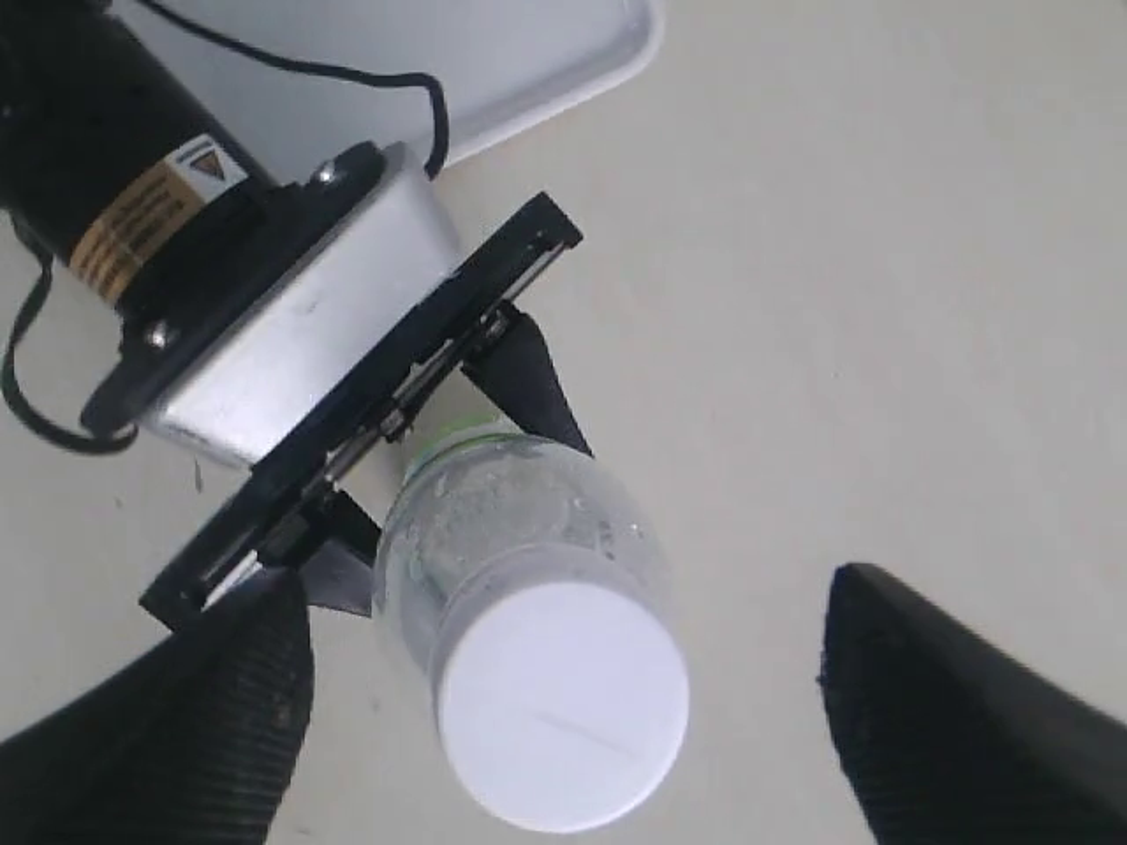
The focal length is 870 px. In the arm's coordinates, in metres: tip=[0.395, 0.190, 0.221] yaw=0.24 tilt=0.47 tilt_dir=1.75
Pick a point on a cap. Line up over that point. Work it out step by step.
Cap: pixel (560, 682)
Spot straight below the gripper: (565, 615)
Gap right in the image ≈ 0.000 m
Gap up in the image ≈ -0.010 m
Image right, in the arm's axes = (cos(yaw), sin(yaw)) = (cos(0.24), sin(0.24)) = (0.971, 0.238)
Image up, in the arm's axes = (-sin(yaw), cos(yaw)) = (-0.238, 0.971)
Move = gap right × image right + gap up × image up = 0.000 × (0.971, 0.238) + (-0.010) × (-0.238, 0.971) = (0.002, -0.010) m
New position = tip + move = (0.395, 0.190) + (0.002, -0.010) = (0.397, 0.180) m
Length of the move = √(0.002² + (-0.010)²) = 0.010 m
Lined up to begin with (within 0.02 m)? 0.010 < 0.02, so yes
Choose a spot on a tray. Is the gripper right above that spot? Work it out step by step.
Tray: pixel (515, 62)
Spot straight below the gripper: (565, 615)
Gap right in the image ≈ -0.013 m
Gap up in the image ≈ 0.208 m
Image right, in the arm's axes = (cos(yaw), sin(yaw)) = (cos(0.24), sin(0.24)) = (0.971, 0.238)
Image up, in the arm's axes = (-sin(yaw), cos(yaw)) = (-0.238, 0.971)
Move = gap right × image right + gap up × image up = -0.013 × (0.971, 0.238) + 0.208 × (-0.238, 0.971) = (-0.062, 0.199) m
New position = tip + move = (0.395, 0.190) + (-0.062, 0.199) = (0.333, 0.389) m
Length of the move = √((-0.062)² + 0.199²) = 0.208 m
Lined up (within 0.02 m)? 0.208 ≥ 0.02, so no
